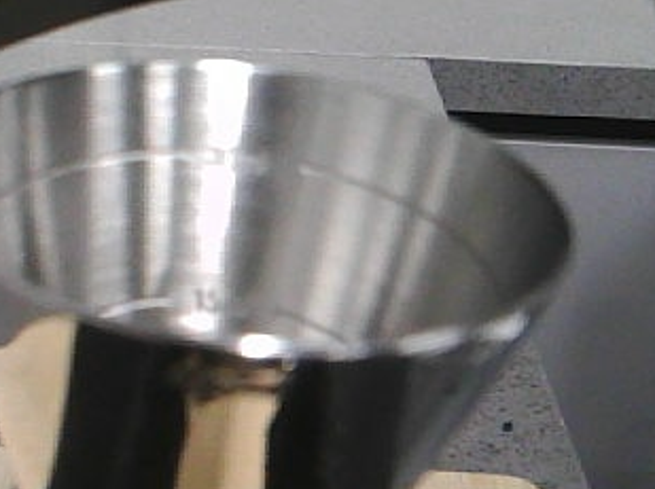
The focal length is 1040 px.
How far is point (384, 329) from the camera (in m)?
0.101
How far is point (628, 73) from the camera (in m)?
0.722
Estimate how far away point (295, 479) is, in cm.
6.1
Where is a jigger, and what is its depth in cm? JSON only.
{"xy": [244, 280], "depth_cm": 10.0}
